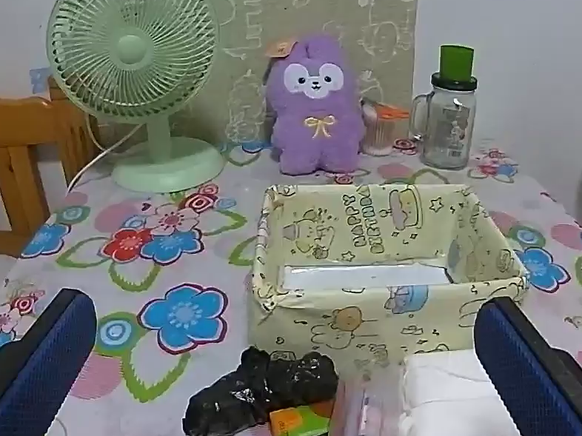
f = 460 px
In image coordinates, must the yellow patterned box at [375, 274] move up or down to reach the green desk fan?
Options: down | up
up
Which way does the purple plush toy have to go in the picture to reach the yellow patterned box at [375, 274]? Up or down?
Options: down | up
down
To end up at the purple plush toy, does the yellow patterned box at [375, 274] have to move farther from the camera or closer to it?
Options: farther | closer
farther
